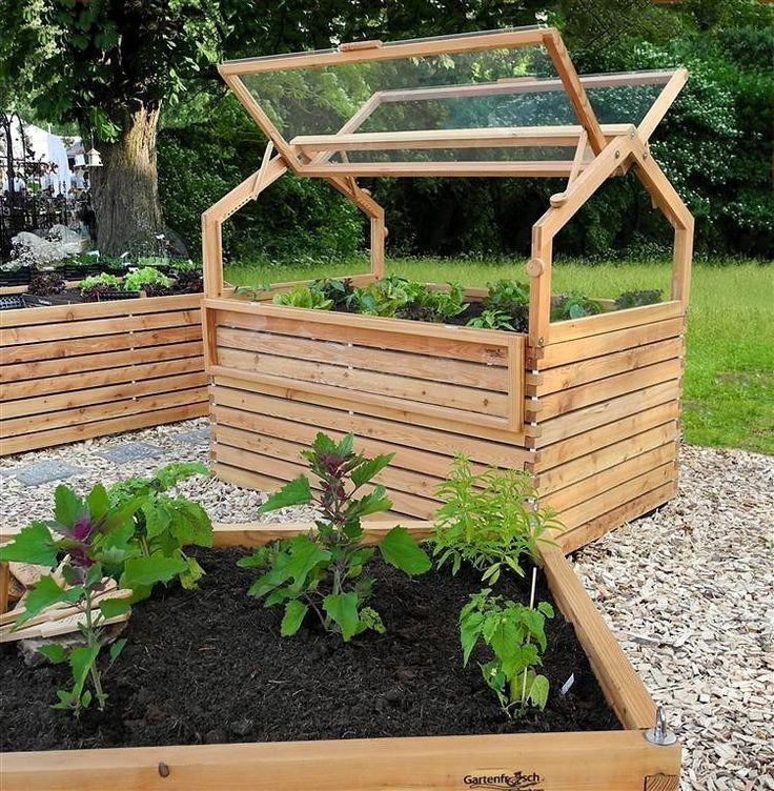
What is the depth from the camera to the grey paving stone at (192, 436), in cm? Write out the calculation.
Edges: (174, 438), (209, 432)
Physical size across the line of sight ≈ 25.5 cm
Size in pixels = √((209 - 174)² + (438 - 432)²) = 36 px
Focal length ≈ 950 px
Depth = focal length · physical size / size in pixels = 950 · 25.5 / 36 = 672.9 cm
